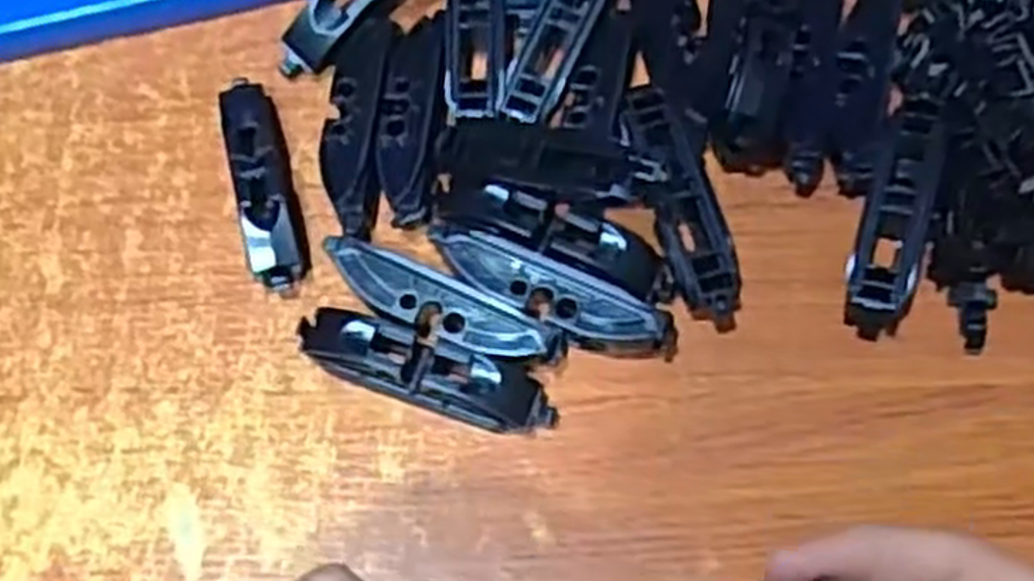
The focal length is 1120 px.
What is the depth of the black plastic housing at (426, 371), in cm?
34.5
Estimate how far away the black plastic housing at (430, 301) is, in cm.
35.2
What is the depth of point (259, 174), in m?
0.365
